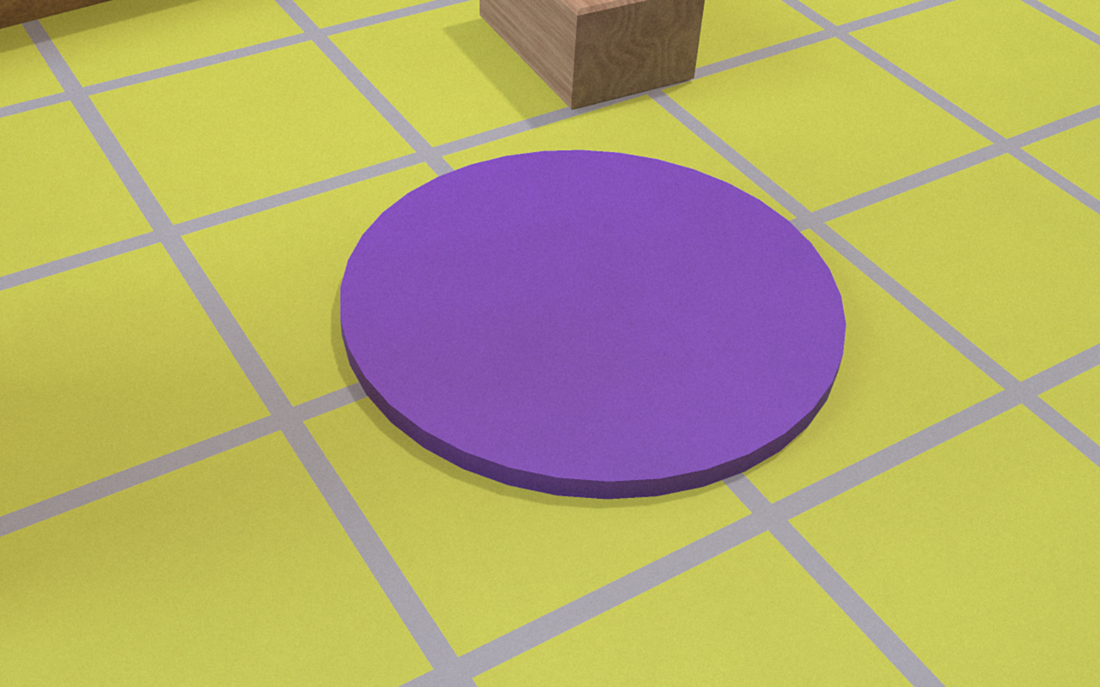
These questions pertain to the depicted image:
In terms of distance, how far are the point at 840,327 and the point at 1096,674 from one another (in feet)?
0.225

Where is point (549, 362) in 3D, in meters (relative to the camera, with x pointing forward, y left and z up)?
(0.207, 0.000, -0.003)

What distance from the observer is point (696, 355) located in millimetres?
210

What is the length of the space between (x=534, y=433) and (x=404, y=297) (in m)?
0.037

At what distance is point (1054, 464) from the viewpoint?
0.661 feet

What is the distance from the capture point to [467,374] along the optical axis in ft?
0.670

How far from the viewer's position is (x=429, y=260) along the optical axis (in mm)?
225

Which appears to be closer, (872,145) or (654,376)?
(654,376)

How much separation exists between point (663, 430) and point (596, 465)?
0.50 inches

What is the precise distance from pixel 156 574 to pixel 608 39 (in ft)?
0.463

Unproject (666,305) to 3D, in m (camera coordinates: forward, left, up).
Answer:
(0.219, -0.020, 0.006)

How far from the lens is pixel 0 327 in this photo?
21.3 cm

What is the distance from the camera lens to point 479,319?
0.214 metres

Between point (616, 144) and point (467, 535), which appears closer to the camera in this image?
point (467, 535)

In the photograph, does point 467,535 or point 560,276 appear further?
point 560,276

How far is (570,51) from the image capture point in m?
0.261

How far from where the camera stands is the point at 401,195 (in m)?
0.245

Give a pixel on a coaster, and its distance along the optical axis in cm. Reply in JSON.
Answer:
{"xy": [591, 324], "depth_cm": 21.5}
